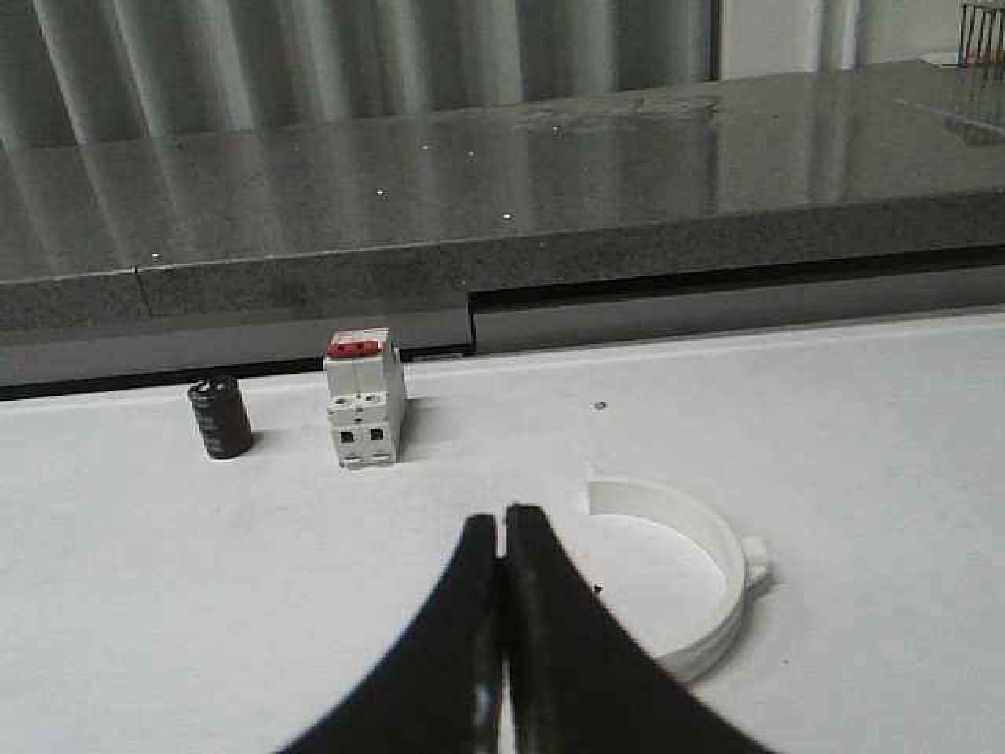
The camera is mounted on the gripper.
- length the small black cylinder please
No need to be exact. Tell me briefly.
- Probably 5 cm.
